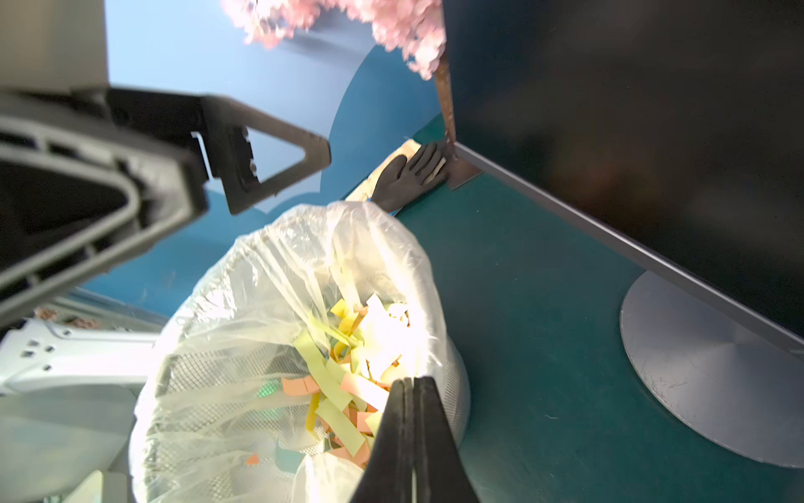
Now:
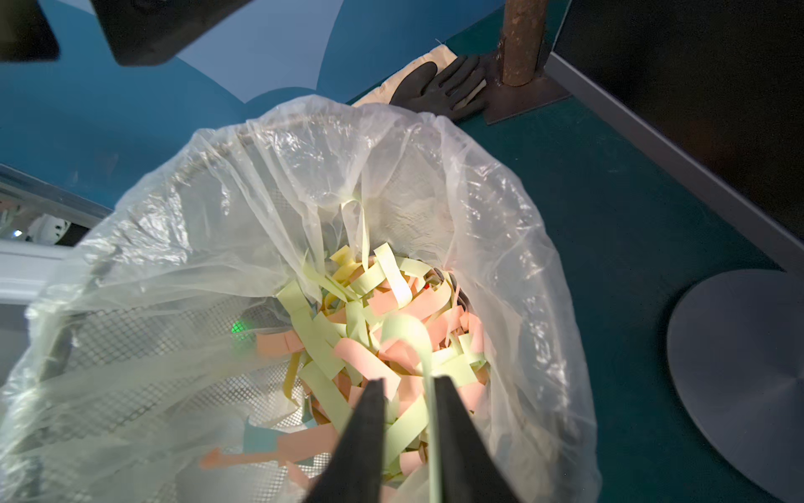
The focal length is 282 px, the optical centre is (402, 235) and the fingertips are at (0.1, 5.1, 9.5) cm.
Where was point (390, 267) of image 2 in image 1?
[380, 312]
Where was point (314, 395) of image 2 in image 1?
[332, 430]
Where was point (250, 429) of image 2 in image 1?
[280, 449]
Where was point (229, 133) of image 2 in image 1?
[255, 235]
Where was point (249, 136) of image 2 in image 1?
[266, 234]
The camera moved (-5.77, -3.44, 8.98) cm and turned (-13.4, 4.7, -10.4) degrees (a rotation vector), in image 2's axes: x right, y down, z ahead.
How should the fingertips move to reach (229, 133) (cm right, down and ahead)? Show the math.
Match in image 1: (255, 235)
Lens distortion: small
Corrected for the turn = (255, 235) rotated by (13.4, -4.7, 10.4) degrees = (226, 135)
Disparity in x = 226 - 229 = -3 px, too small to triangulate
Depth by eye ≈ 16.0 cm
Right of the camera ≈ -9.9 cm
Down from the camera ≈ -5.4 cm
Offset = (right, down, depth) - fingertips = (-9.9, -5.4, 16.0) - (0.1, 5.1, 9.5) = (-10.0, -10.5, 6.5) cm
If I closed now, would that point be between the fingertips? no
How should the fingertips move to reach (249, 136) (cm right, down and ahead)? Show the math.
Match in image 1: (266, 234)
Lens distortion: small
Corrected for the turn = (266, 234) rotated by (13.4, -4.7, 10.4) degrees = (239, 136)
Disparity in x = 239 - 249 = -10 px
Pixels from centre = 239 - 402 = -163 px
Depth = (focal length · move right - pixels from centre · move ahead) / disparity = (282 · (-5.77) - (-163) · 8.98) / (-10) = (-1627.14 - (-1463.74)) / (-10) = -163.4 / (-10) = 16.3 cm
Right of the camera ≈ -8.9 cm
Down from the camera ≈ -5.4 cm
Offset = (right, down, depth) - fingertips = (-8.9, -5.4, 16.3) - (0.1, 5.1, 9.5) = (-9.0, -10.5, 6.8) cm
If I closed now, would that point be between the fingertips? no
